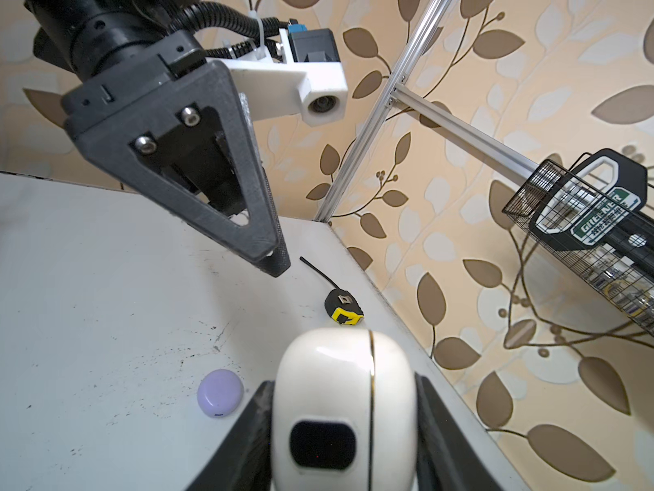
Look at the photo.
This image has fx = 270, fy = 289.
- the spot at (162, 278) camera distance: 43.5 centimetres.
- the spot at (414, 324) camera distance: 68.8 centimetres.
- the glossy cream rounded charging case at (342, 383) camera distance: 8.3 centimetres.
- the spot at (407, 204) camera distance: 72.8 centimetres.
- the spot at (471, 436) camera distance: 50.4 centimetres.
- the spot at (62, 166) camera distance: 53.0 centimetres.
